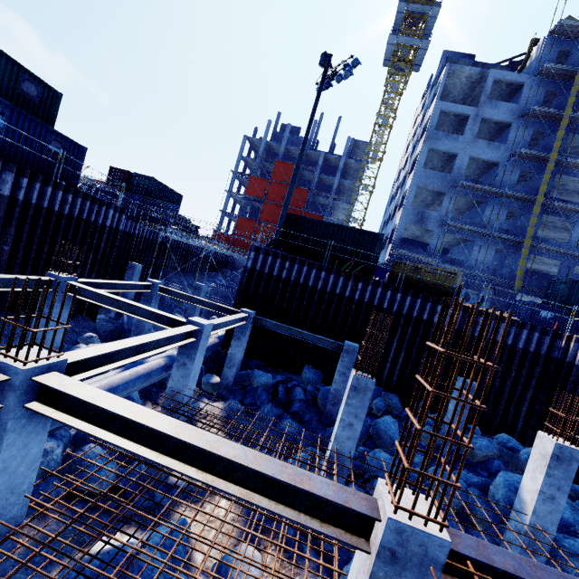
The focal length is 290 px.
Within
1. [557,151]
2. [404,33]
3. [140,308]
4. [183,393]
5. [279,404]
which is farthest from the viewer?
[404,33]

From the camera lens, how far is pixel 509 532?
24.8 feet

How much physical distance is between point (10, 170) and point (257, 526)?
15013 millimetres

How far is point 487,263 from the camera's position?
2864cm

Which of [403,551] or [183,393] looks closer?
[403,551]

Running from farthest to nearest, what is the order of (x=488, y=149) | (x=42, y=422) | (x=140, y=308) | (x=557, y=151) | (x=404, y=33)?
(x=404, y=33) → (x=488, y=149) → (x=557, y=151) → (x=140, y=308) → (x=42, y=422)

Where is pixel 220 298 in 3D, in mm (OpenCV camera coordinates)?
(-5835, 801, 24406)

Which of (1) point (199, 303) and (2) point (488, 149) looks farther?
(2) point (488, 149)

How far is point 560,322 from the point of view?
23219 mm

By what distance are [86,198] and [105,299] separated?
8.29m

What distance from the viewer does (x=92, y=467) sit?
25.2 ft

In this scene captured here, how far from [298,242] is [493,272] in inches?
893

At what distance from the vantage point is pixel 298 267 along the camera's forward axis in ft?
51.2

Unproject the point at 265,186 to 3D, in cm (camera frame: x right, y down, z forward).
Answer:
(-454, -1944, 5481)

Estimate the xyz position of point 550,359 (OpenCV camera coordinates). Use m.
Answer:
(12.34, 3.31, 13.69)

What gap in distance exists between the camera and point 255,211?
2415 inches

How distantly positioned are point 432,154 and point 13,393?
123 ft

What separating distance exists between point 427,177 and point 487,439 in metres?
25.9

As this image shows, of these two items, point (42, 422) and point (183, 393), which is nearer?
point (42, 422)

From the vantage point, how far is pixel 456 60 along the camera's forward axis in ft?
109

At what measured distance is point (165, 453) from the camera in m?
3.48

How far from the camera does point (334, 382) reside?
12.8 metres

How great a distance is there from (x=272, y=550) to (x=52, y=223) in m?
15.2
